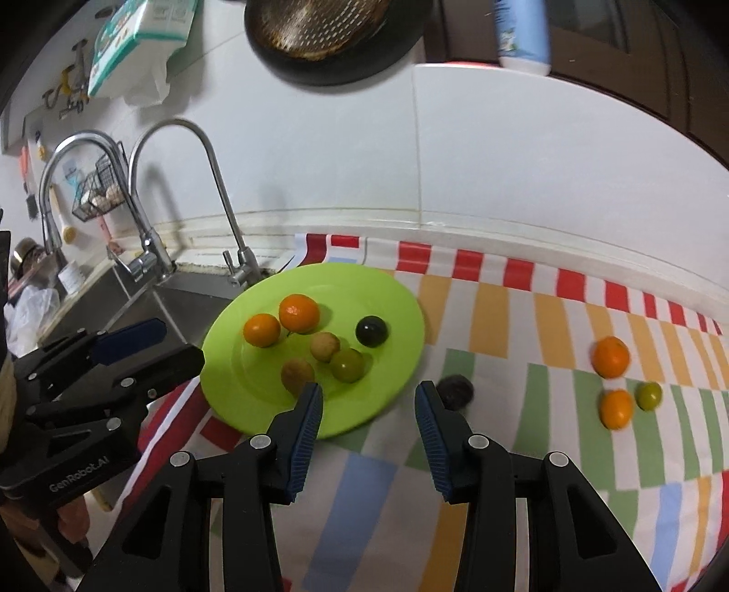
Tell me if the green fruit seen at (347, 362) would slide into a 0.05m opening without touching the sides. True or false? true
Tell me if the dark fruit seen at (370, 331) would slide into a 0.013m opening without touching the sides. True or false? false
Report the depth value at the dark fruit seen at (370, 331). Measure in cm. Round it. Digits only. 24
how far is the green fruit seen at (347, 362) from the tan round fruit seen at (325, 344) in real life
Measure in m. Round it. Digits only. 0.03
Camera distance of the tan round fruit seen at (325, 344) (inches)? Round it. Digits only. 9
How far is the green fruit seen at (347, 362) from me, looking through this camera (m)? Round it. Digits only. 0.22
